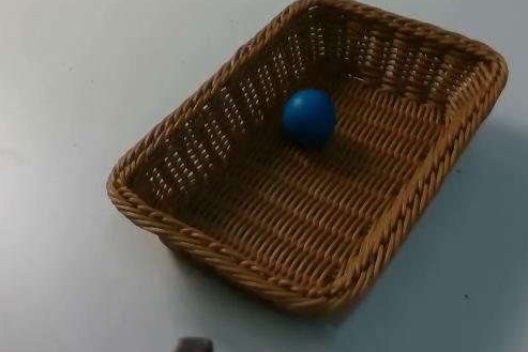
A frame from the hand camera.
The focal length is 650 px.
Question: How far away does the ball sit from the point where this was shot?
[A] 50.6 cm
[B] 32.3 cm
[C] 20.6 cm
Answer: A

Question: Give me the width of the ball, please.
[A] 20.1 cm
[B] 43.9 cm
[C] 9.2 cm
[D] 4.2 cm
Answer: D

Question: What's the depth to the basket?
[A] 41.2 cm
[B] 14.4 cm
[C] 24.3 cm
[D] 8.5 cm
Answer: A

